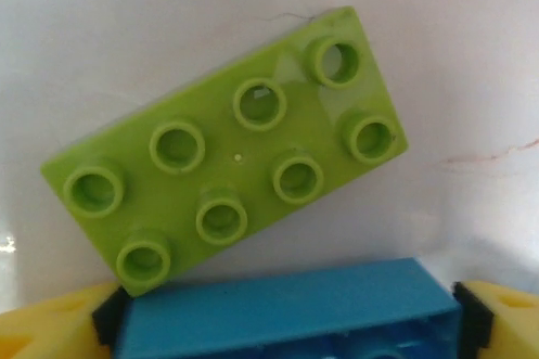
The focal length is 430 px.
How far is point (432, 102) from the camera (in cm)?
9.4
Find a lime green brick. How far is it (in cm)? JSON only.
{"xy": [281, 127], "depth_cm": 7.8}
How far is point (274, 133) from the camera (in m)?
0.08
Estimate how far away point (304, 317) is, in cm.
7.7
